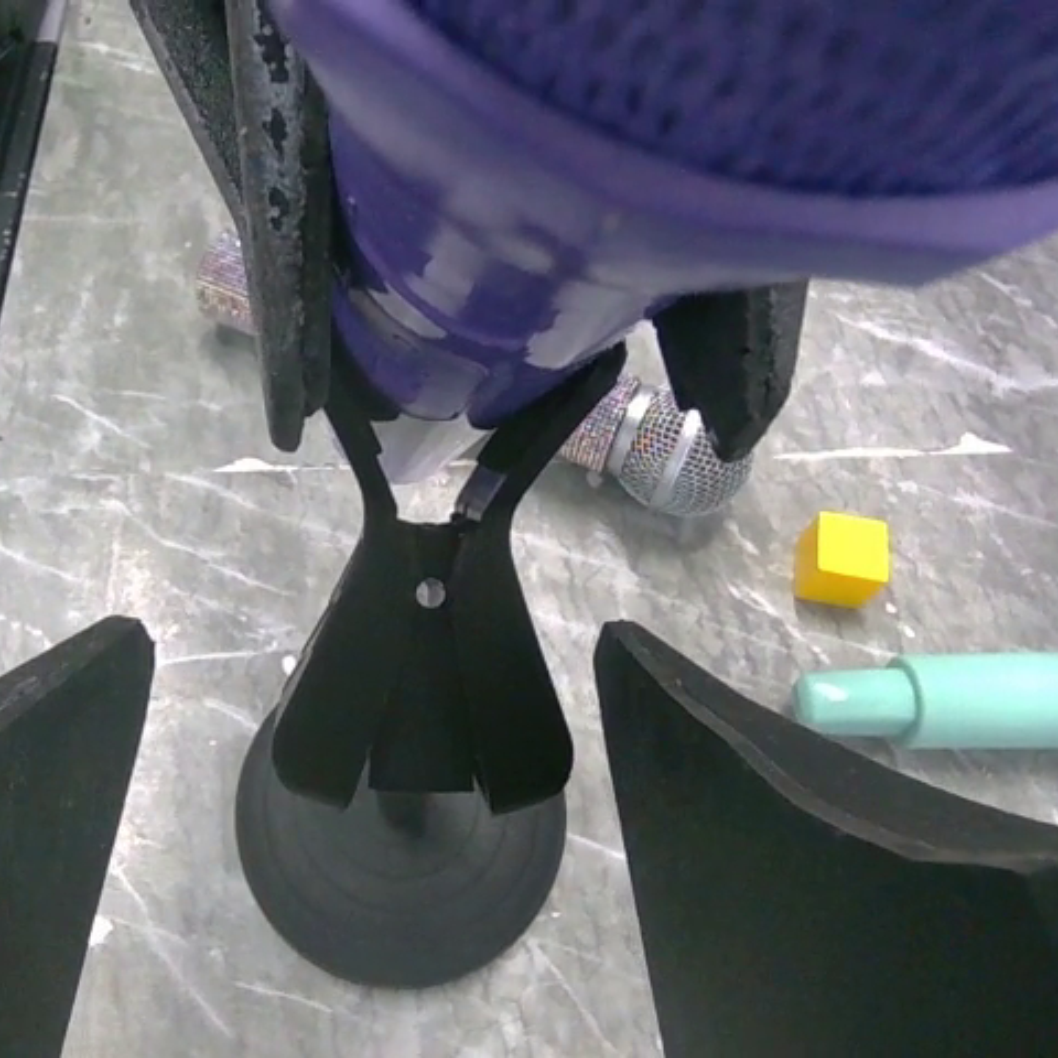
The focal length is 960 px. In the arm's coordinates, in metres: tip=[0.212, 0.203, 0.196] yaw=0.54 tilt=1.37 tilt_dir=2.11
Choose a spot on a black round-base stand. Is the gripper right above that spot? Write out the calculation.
Black round-base stand: pixel (402, 882)
Going straight down, the gripper lands at: (366, 644)
Error right in the image ≈ 0.006 m
Error up in the image ≈ -0.007 m
Image right, in the arm's axes = (cos(yaw), sin(yaw)) = (cos(0.54), sin(0.54)) = (0.858, 0.514)
Image up, in the arm's axes = (-sin(yaw), cos(yaw)) = (-0.514, 0.858)
Move = error right · image right + error up · image up = 0.006 · (0.858, 0.514) + (-0.007) · (-0.514, 0.858) = (0.009, -0.003) m
Target = tip + move = (0.212, 0.203) + (0.009, -0.003) = (0.221, 0.200) m
Length of the move = √(0.009² + (-0.003)²) = 0.009 m
Lined up (within 0.02 m)? 0.009 < 0.02, so yes
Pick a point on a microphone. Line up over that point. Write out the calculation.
Microphone: pixel (635, 441)
Going straight down, the gripper lands at: (366, 644)
Error right in the image ≈ 0.090 m
Error up in the image ≈ 0.141 m
Image right, in the arm's axes = (cos(yaw), sin(yaw)) = (cos(0.54), sin(0.54)) = (0.858, 0.514)
Image up, in the arm's axes = (-sin(yaw), cos(yaw)) = (-0.514, 0.858)
Move = error right · image right + error up · image up = 0.090 · (0.858, 0.514) + 0.141 · (-0.514, 0.858) = (0.005, 0.167) m
Target = tip + move = (0.212, 0.203) + (0.005, 0.167) = (0.217, 0.370) m
Length of the move = √(0.005² + 0.167²) = 0.167 m
Lined up before moving (within 0.02 m)? 0.167 ≥ 0.02, so no
